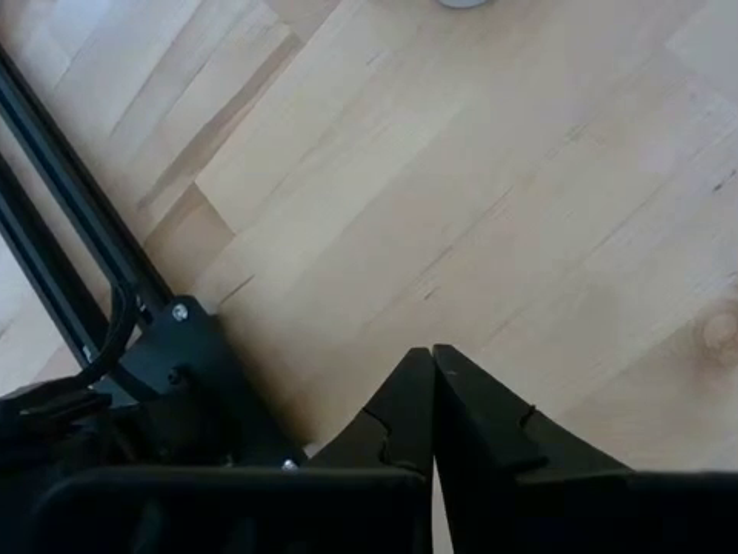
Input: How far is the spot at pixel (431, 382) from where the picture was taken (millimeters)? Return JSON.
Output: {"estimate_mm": 84}
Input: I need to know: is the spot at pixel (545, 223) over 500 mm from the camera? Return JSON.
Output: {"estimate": false}
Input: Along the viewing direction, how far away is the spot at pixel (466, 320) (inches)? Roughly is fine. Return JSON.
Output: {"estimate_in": 10}
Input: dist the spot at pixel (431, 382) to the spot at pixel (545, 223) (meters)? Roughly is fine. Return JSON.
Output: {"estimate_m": 0.17}
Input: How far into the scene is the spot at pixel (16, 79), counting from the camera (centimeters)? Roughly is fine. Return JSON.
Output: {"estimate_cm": 36}
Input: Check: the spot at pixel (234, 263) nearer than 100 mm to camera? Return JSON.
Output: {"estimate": false}
